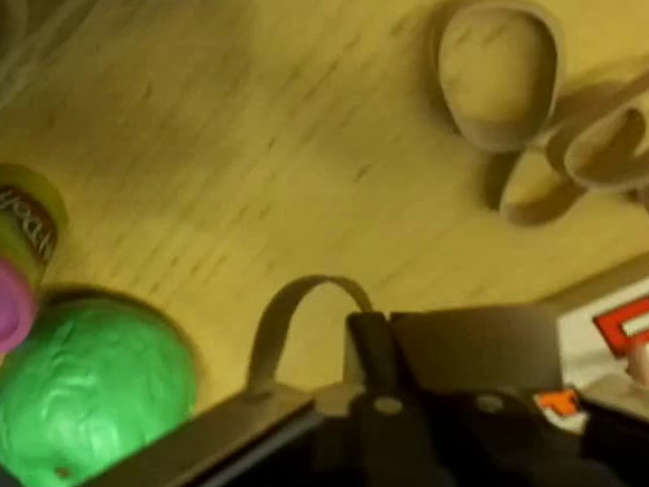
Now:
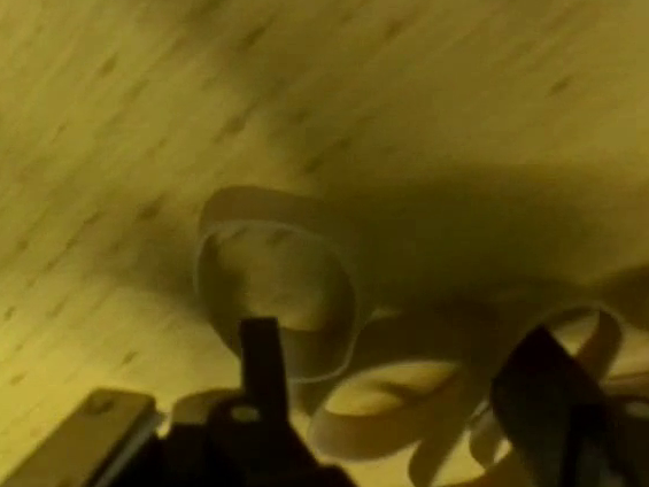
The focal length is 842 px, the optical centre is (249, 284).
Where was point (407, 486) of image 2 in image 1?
[578, 265]
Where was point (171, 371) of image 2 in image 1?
[393, 181]
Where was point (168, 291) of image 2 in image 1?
[401, 101]
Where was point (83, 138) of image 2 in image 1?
out of view
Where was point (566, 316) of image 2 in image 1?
out of view
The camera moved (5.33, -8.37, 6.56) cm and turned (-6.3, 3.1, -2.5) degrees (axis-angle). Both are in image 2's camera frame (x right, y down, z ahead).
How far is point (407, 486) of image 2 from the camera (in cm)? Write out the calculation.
In image 1: (578, 265)
Lens distortion: small
With the camera's turn undone = (578, 265) rotated by (6.3, -3.1, 2.5) degrees = (531, 186)
Parallax in y = 186 - 486 = -300 px
Pixels from centre = 186 - 284 = -98 px
Depth = (focal length * move down - pixels from centre * move ahead) / parallax = (842 * (-8.37) - (-98) * 6.56) / (-300) = (-7047.54 - (-642.88)) / (-300) = -6404.66 / (-300) = 21.3 cm
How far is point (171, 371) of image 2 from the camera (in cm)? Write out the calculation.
In image 1: (393, 181)
Lens distortion: small
With the camera's turn undone = (393, 181) rotated by (6.3, -3.1, 2.5) degrees = (355, 92)
Parallax in y = 92 - 371 = -279 px
Pixels from centre = 92 - 284 = -192 px
Depth = (focal length * move down - pixels from centre * move ahead) / parallax = (842 * (-8.37) - (-192) * 6.56) / (-279) = (-7047.54 - (-1259.52)) / (-279) = -5788.02 / (-279) = 20.7 cm
